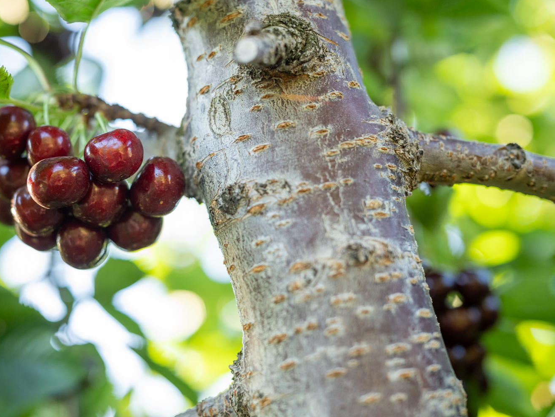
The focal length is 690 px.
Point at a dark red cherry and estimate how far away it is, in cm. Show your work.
Position in the image: (59, 181)
Endpoints: (28, 188), (89, 174)
Size in pixels = √((89 - 28)² + (188 - 174)²) = 63 px
Physical size ≈ 2.3 cm
Distance = focal length · physical size / size in pixels = 690 · 2.3 / 63 = 25.2 cm
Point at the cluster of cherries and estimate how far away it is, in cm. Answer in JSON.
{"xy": [76, 187], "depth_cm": 25.9}
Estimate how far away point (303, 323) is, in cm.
21.5
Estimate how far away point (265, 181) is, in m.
0.235
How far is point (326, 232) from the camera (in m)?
0.224
